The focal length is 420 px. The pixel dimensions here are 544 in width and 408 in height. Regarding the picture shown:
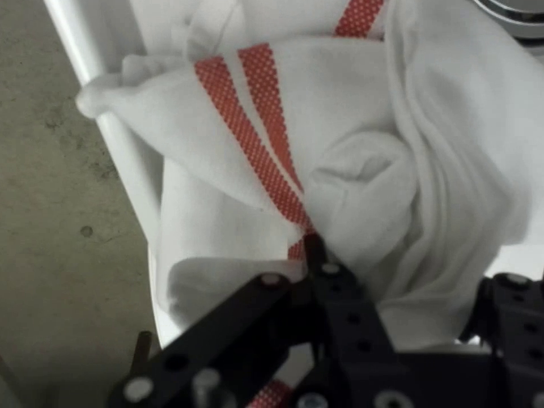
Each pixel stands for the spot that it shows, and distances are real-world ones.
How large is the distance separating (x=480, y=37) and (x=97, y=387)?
1599mm

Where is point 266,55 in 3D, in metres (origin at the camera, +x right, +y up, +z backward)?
(-0.002, 0.051, -0.142)

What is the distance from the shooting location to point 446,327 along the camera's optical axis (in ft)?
0.40

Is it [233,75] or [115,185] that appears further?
[115,185]

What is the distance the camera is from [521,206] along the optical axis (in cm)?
13.9

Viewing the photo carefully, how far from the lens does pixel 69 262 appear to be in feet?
3.83

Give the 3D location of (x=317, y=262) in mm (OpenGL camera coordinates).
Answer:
(14, -18, -129)

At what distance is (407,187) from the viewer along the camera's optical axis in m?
0.13

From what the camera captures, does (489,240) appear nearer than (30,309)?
Yes

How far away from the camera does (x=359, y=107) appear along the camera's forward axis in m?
0.14

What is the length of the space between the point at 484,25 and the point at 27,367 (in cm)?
162.3

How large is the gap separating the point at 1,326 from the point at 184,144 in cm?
144.0

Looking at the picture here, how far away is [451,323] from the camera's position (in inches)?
4.76

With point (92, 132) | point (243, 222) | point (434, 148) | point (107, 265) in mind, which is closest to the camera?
point (434, 148)

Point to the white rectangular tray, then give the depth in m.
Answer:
(75,42), 0.167 m

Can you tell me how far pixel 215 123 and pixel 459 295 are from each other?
98 mm

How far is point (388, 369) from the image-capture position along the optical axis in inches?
3.06

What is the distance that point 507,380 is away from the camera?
76 millimetres
